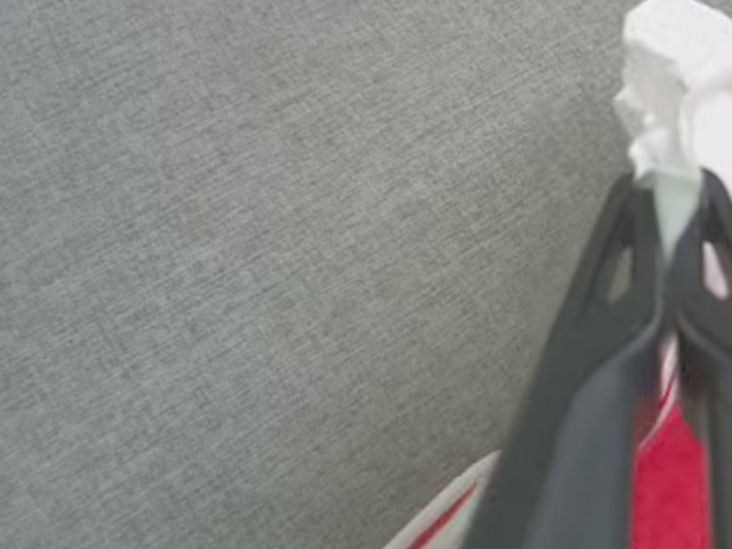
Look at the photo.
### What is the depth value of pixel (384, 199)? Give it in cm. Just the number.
22.6

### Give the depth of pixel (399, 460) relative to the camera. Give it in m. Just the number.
0.210

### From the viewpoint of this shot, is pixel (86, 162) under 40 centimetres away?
yep

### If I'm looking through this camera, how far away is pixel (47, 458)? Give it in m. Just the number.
0.222

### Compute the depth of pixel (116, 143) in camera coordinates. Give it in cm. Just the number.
24.1

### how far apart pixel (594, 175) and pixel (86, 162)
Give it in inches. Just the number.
5.2

